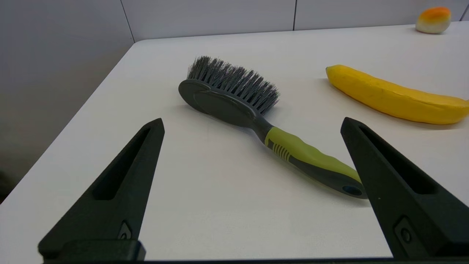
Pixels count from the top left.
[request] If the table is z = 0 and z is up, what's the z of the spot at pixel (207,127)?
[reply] 0.0 cm.
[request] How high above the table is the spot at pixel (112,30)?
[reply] 3.1 cm.
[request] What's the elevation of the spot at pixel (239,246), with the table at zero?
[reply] 0.0 cm.
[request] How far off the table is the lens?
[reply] 19.8 cm.
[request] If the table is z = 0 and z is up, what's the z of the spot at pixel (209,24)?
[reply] 2.6 cm.
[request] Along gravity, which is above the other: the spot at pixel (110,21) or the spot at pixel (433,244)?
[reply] The spot at pixel (433,244).
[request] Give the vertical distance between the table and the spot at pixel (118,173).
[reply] 13.4 cm.
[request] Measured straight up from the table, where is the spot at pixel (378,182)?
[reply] 12.2 cm.
